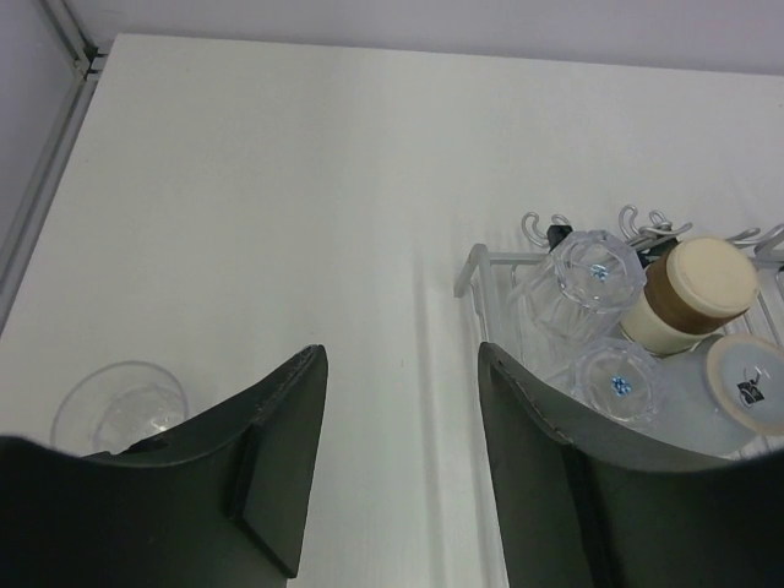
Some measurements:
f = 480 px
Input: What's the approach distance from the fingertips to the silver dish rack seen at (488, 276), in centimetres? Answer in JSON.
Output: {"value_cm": 17.2}
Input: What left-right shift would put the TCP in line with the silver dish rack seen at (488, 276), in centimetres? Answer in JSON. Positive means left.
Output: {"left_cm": -6.8}
